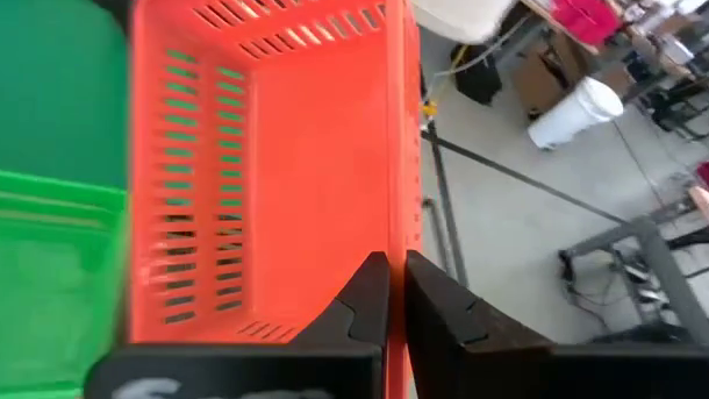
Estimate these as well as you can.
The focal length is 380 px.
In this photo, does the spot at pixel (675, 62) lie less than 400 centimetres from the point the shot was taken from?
Yep
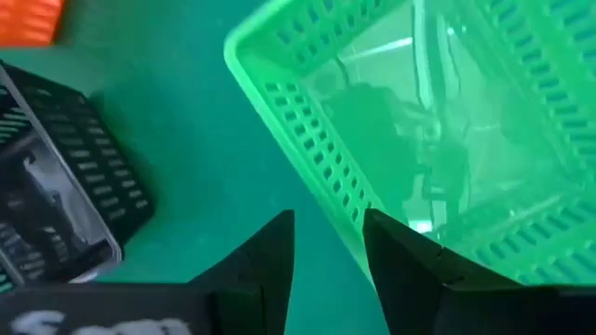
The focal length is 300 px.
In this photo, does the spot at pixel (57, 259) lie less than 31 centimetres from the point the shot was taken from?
Yep
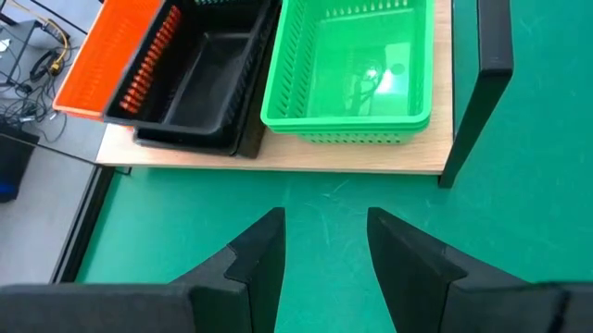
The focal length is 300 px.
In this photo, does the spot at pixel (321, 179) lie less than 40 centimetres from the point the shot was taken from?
Yep
